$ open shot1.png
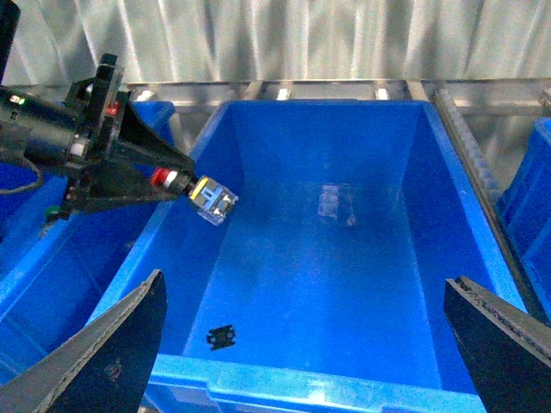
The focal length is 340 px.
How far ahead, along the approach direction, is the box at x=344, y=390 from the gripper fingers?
6.0 centimeters

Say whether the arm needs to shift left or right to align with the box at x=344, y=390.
Right

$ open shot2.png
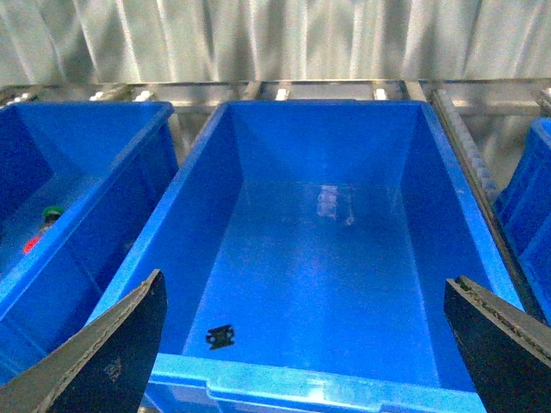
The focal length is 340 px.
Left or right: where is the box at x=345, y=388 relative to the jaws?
Right

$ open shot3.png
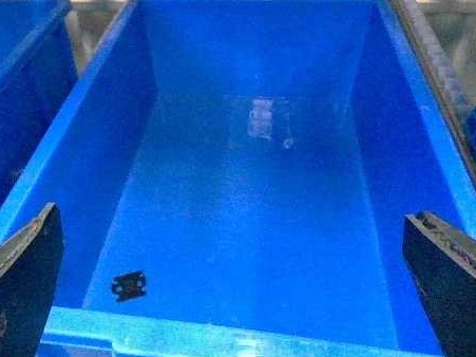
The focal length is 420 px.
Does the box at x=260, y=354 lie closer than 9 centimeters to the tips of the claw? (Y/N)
N

